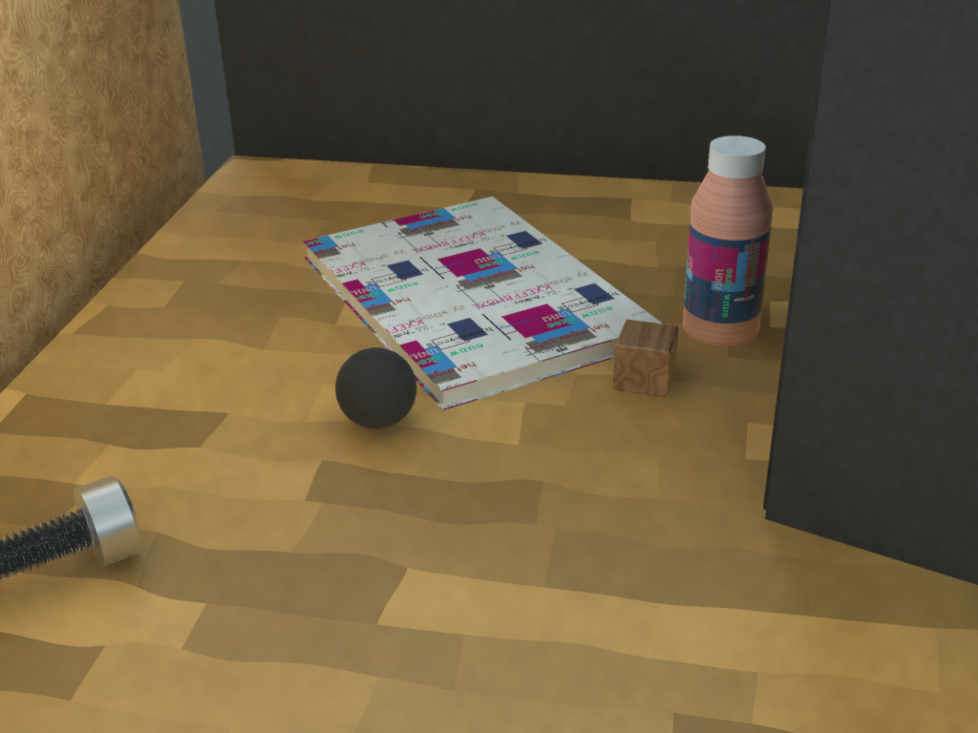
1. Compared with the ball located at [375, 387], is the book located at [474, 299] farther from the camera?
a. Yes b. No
a
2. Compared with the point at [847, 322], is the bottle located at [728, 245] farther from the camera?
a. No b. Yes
b
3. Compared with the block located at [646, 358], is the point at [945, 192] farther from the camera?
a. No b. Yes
a
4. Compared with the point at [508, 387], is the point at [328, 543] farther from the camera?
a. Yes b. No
b
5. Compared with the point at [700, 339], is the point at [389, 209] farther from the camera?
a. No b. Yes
b
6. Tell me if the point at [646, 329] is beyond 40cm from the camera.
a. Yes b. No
a
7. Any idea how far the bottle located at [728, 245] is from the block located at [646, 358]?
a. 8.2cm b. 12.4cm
a
